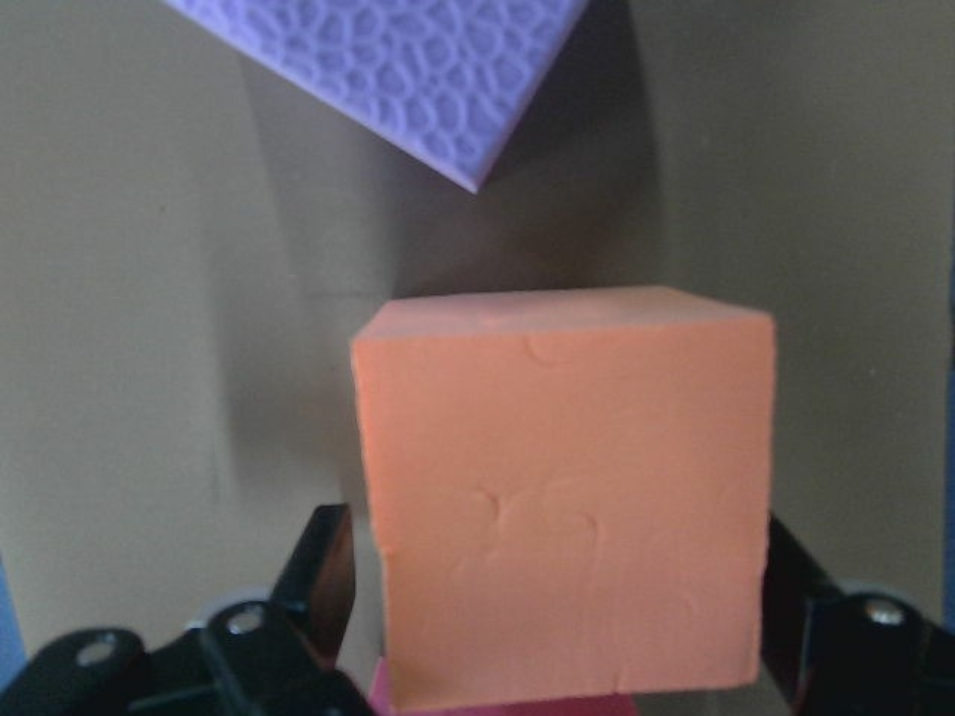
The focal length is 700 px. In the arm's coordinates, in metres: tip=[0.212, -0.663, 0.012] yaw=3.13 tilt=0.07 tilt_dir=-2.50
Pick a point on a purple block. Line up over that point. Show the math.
Purple block: pixel (439, 75)
Spot straight below the gripper: (539, 525)
Gap right in the image ≈ -0.019 m
Gap up in the image ≈ 0.087 m
Image right, in the arm's axes = (cos(yaw), sin(yaw)) = (cos(3.13), sin(3.13)) = (-1.000, 0.012)
Image up, in the arm's axes = (-sin(yaw), cos(yaw)) = (-0.012, -1.000)
Move = gap right × image right + gap up × image up = -0.019 × (-1.000, 0.012) + 0.087 × (-0.012, -1.000) = (0.018, -0.087) m
New position = tip + move = (0.212, -0.663) + (0.018, -0.087) = (0.230, -0.750) m
Distance to move = √(0.018² + (-0.087)²) = 0.089 m
Lined up already (within 0.02 m)? 0.089 ≥ 0.02, so no
